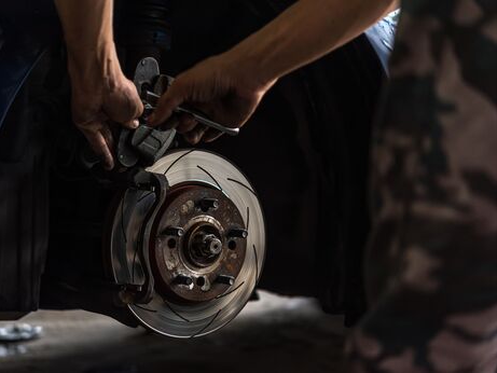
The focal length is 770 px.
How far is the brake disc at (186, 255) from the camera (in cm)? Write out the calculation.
Opposite edges: (186, 149), (186, 338)
Actual span ~ 34.1 cm
Span in pixels = 338 - 149 = 189 px
Distance = focal length * actual span / span in pixels = 770 * 34.1 / 189 = 138.9 cm
